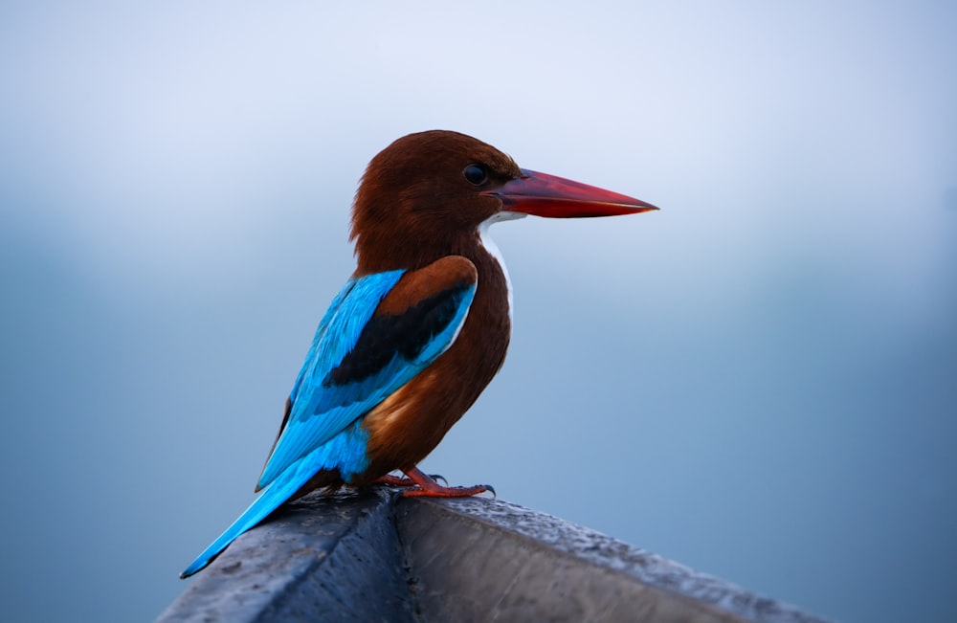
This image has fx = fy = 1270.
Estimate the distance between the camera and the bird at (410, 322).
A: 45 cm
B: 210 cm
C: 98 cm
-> A
